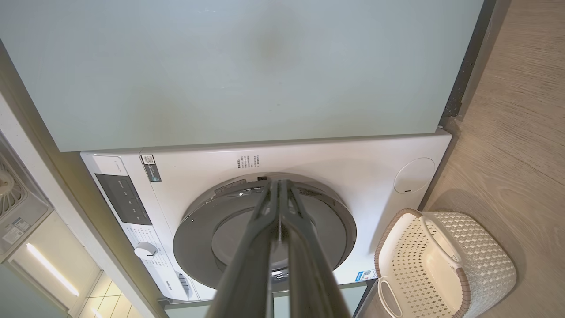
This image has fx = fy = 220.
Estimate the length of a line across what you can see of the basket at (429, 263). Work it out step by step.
Real span: about 31.4 cm
Edges: (375, 263), (512, 263)
Span in the image = 512 - 375 = 137 px
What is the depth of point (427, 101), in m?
0.443
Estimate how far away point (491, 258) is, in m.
0.382
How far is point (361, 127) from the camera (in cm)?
45.3
